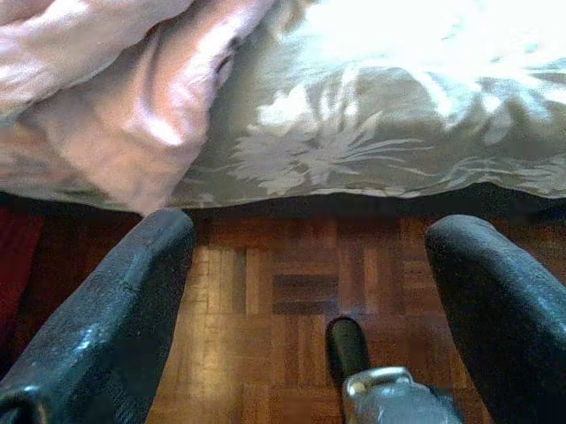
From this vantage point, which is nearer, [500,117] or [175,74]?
[175,74]

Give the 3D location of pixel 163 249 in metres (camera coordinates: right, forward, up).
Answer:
(-0.027, 0.079, -0.008)

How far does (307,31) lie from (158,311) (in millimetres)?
257

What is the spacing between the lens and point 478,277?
77 mm

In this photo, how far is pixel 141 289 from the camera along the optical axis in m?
0.066

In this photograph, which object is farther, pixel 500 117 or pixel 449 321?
pixel 500 117

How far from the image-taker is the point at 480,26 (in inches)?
10.63

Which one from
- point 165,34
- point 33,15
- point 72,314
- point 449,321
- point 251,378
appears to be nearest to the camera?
point 72,314

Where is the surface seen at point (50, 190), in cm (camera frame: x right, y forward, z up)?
(-23.0, 34.9, 2.0)

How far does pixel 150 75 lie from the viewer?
24.2cm

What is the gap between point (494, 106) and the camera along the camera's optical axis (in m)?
0.276

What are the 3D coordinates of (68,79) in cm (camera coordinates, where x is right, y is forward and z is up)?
(-13.6, 22.3, 8.3)

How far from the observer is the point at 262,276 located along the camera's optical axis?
0.701 meters

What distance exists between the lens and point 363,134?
0.297 m

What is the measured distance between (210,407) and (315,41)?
0.643 m

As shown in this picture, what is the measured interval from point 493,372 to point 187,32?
0.821 ft

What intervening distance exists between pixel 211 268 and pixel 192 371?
0.195 m

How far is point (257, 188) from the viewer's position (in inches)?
15.06

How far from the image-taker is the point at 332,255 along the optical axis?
0.702 meters

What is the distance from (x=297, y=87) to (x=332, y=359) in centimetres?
50.9

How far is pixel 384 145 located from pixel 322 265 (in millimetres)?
422

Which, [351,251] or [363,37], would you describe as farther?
[351,251]

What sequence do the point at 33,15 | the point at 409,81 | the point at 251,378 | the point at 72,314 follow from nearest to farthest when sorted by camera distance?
the point at 72,314, the point at 33,15, the point at 409,81, the point at 251,378
